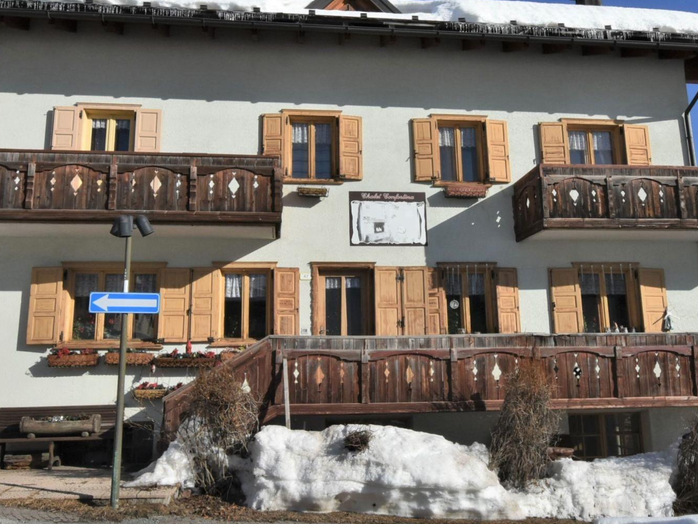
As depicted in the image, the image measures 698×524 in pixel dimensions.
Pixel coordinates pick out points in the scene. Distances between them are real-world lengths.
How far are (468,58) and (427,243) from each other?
448 cm

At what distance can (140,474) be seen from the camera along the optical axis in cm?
1021

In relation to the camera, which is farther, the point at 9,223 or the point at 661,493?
the point at 9,223

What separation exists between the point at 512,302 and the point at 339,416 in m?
4.38

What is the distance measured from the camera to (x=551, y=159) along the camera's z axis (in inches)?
606

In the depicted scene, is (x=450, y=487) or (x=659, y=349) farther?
(x=659, y=349)

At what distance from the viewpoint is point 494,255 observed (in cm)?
1499

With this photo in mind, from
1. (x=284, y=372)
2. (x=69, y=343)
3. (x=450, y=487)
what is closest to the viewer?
(x=450, y=487)

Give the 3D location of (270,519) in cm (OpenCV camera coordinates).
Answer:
(-98, 318, 880)

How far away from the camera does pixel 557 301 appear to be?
49.0 feet

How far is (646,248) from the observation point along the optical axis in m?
15.4

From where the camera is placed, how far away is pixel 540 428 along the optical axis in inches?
392

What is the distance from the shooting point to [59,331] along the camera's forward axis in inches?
542

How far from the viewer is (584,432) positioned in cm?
1472

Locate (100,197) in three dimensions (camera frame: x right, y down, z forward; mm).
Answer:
(-4618, -1211, 12931)

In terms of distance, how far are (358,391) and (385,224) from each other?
426 cm

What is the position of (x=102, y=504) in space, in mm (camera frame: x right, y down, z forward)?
(-3165, 3111, 9122)

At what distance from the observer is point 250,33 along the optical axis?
15035 millimetres

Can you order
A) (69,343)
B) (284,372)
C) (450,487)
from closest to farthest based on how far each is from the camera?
(450,487), (284,372), (69,343)

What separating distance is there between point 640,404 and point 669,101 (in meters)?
7.64

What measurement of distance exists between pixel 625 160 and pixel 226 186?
8.95m

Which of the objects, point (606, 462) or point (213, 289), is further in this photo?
point (213, 289)

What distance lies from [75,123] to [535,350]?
10180mm
